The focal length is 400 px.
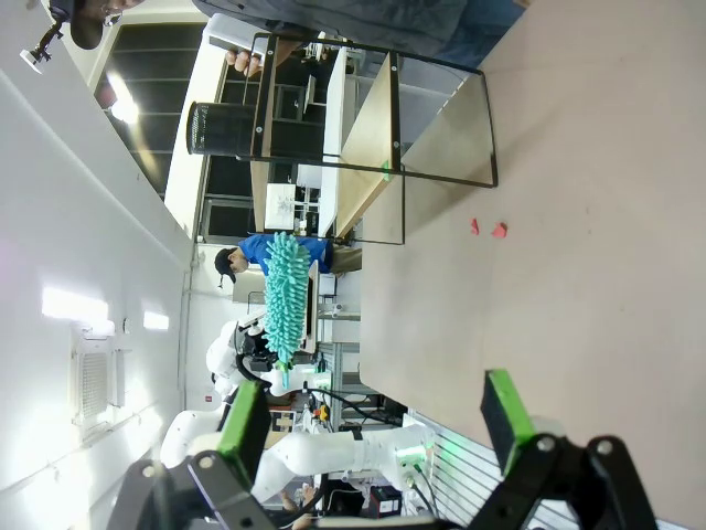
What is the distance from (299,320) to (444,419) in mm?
368

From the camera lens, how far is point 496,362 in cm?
50.9

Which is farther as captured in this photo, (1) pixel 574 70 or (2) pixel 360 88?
(2) pixel 360 88

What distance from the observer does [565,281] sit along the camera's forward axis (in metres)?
0.388

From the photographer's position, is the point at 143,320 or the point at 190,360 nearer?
the point at 143,320

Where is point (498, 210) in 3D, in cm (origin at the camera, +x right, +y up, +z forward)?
(20.3, 8.9, 53.0)

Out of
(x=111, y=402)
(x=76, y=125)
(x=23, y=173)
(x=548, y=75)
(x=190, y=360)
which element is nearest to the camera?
(x=548, y=75)

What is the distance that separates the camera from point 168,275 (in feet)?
14.192

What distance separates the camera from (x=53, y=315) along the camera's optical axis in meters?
2.020

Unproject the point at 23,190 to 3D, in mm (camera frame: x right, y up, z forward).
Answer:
(-1821, 458, 1611)

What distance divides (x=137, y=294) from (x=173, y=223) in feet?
3.998

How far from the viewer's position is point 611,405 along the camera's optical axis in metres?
0.301

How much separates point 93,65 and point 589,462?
6.433 metres

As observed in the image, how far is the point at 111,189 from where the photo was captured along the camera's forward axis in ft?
9.040

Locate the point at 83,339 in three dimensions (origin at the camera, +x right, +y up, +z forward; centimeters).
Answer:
(-197.9, -48.2, 240.8)

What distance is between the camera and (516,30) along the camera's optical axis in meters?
0.459

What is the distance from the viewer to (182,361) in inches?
186.24

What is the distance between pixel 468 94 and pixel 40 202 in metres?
2.371

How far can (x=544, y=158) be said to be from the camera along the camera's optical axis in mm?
426

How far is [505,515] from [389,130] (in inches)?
19.75

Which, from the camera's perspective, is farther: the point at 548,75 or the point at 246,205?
the point at 246,205

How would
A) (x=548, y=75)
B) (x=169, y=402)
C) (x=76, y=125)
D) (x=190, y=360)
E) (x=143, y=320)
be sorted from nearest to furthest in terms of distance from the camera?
(x=548, y=75) < (x=76, y=125) < (x=143, y=320) < (x=169, y=402) < (x=190, y=360)

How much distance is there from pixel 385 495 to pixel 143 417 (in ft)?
9.004
